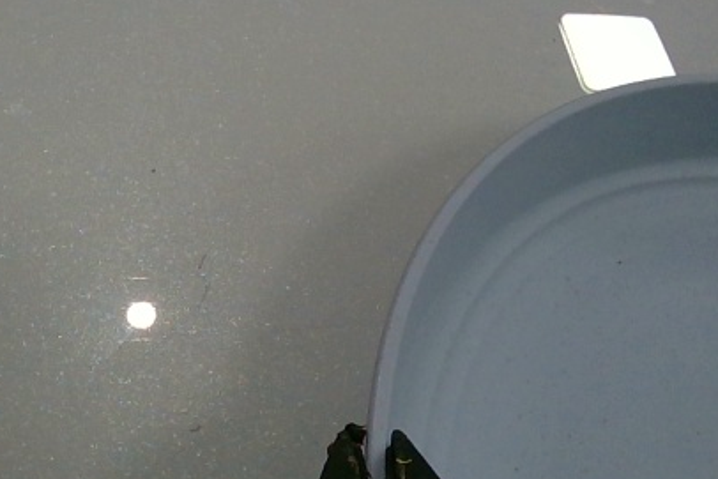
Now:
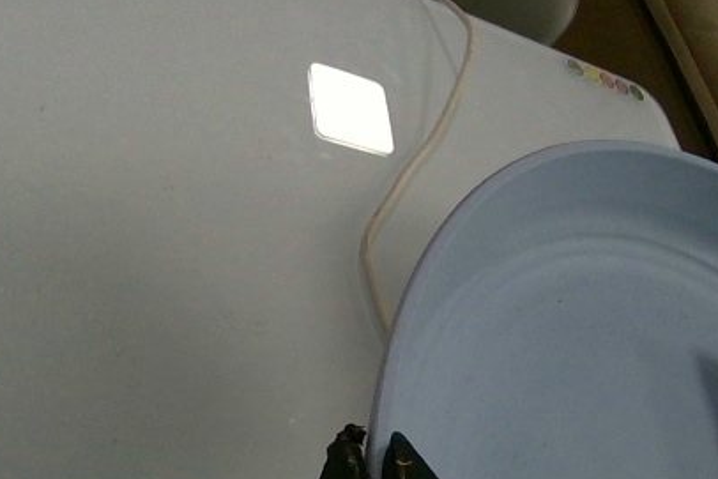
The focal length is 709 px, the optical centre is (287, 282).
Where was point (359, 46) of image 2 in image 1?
out of view
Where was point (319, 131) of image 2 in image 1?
out of view
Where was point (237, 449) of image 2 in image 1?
out of view
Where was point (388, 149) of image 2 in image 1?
out of view
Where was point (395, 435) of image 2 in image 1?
on the gripper
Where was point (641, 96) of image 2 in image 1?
out of view
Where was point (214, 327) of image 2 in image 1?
out of view
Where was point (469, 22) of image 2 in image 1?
out of view
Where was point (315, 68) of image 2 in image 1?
out of view
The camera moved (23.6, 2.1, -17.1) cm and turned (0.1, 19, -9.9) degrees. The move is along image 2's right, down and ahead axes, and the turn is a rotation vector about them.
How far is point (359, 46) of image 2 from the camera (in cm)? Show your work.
Same point in image 1: out of view, so can't triangulate
Depth ~ 62.3 cm
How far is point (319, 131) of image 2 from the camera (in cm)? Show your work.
Same point in image 1: out of view, so can't triangulate
Depth ~ 54.4 cm
